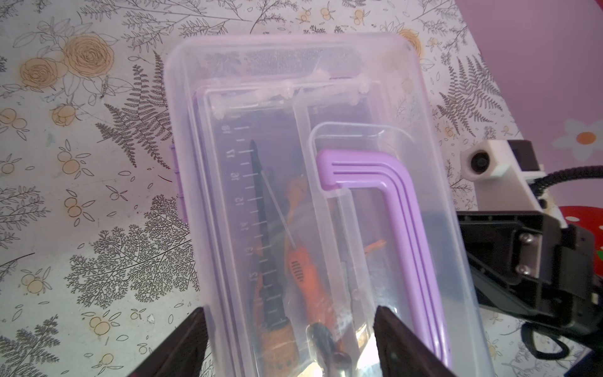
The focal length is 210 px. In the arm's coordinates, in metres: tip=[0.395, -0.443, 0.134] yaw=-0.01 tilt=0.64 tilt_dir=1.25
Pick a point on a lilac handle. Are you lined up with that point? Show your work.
Lilac handle: at (348, 169)
Spot straight below the gripper: (262, 269)
Gap right in the picture ≈ 0.029 m
Gap up in the picture ≈ 0.065 m
Picture right, in the arm's axes = (cos(yaw), sin(yaw)) = (cos(-0.01), sin(-0.01)) = (1.000, -0.010)
Picture up, in the arm's axes = (-sin(yaw), cos(yaw)) = (0.010, 1.000)
Move = gap right × picture right + gap up × picture up = 0.029 × (1.000, -0.010) + 0.065 × (0.010, 1.000) = (0.030, 0.065) m
Target = tip + move = (0.395, -0.443) + (0.030, 0.065) = (0.425, -0.378) m
Length of the move = √(0.030² + 0.065²) = 0.072 m
Lined up (within 0.02 m)? 0.072 ≥ 0.02, so no
